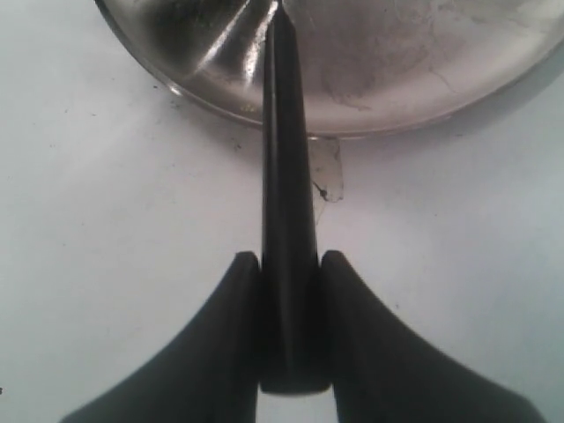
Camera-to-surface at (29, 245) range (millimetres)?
About 202 mm
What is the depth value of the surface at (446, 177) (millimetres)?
About 189 mm
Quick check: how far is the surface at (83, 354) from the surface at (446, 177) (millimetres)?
About 177 mm
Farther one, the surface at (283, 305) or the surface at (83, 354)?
The surface at (83, 354)
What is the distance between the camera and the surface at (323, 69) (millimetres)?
About 201 mm
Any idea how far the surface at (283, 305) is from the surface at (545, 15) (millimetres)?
About 179 mm
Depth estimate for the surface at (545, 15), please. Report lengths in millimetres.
About 193 mm
